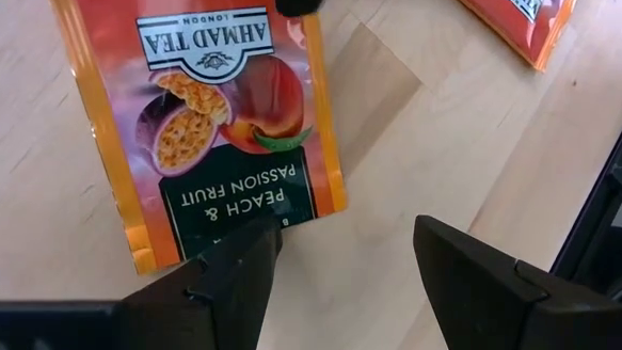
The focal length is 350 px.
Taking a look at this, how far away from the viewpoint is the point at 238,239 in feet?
0.28

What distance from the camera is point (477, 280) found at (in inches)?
2.85

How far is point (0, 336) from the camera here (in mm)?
35

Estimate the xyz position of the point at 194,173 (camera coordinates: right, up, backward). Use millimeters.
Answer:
(-31, 0, -94)

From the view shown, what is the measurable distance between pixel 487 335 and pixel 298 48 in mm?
83

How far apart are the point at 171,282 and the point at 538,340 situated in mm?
64

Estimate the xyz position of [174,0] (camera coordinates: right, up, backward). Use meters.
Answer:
(-0.033, 0.042, -0.084)

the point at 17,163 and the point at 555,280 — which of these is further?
the point at 17,163

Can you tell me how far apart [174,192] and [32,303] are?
60mm

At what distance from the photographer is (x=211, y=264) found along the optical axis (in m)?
0.07

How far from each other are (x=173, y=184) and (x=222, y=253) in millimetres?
29

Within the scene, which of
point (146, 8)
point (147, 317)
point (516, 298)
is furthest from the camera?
point (146, 8)

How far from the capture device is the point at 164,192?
0.09 m

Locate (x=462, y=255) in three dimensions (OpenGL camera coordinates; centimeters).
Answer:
(3.5, -1.8, -7.8)

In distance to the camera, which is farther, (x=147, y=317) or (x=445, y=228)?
(x=445, y=228)

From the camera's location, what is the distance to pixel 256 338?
0.09m

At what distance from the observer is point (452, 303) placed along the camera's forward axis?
0.268ft

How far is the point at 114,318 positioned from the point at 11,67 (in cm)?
8.7

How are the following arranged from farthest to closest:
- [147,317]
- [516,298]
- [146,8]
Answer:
[146,8] > [516,298] > [147,317]

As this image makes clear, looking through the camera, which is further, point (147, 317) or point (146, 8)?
point (146, 8)

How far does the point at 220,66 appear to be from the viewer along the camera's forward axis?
0.293ft

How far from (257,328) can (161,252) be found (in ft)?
0.11

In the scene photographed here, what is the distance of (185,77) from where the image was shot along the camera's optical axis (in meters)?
0.09
